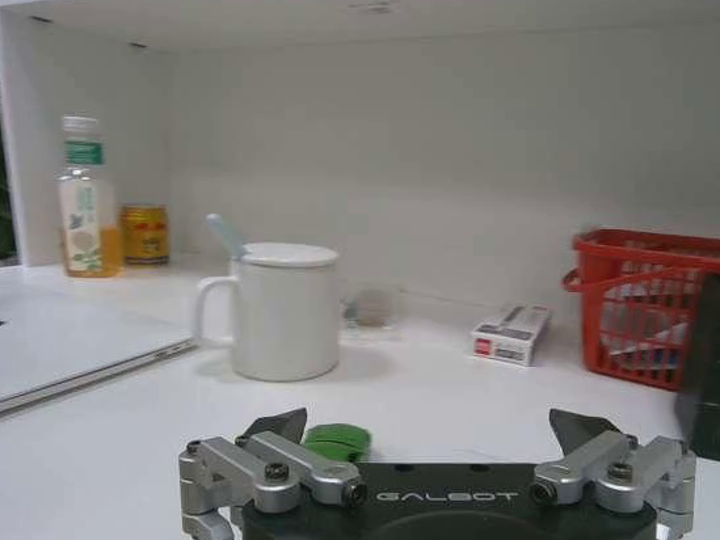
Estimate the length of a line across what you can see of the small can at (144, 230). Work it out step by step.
Actual size ≈ 8.7 cm
Edges: (144, 205), (144, 264)
Size in pixels = 264 - 205 = 59 px
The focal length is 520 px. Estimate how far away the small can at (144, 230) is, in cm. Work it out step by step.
Distance from the camera = focal length · actual size / size in pixels = 520 · 8.7 / 59 = 76.7 cm
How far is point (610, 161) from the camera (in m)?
0.565
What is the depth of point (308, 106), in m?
0.734
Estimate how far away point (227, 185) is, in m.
0.834
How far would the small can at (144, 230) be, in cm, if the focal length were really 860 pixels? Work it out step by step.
Distance from the camera = focal length · actual size / size in pixels = 860 · 8.7 / 59 = 126.8 cm
